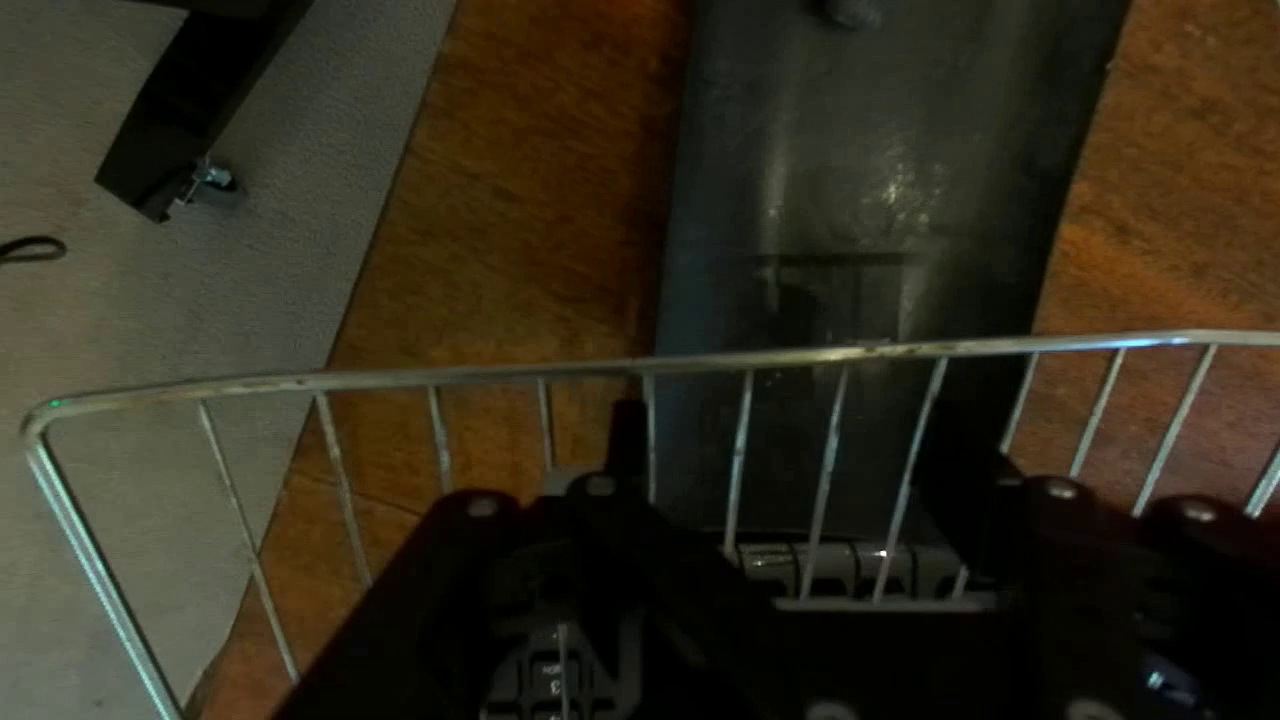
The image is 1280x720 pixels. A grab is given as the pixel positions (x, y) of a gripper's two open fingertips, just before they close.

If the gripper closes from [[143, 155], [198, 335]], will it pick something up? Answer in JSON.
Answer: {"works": false, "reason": "misses"}

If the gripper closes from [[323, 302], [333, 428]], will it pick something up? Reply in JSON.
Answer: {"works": true}

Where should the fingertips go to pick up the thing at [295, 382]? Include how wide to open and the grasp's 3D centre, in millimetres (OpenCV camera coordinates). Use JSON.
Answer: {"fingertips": [[398, 466], [406, 290]], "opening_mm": 54, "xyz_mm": [-68, 6, 205]}

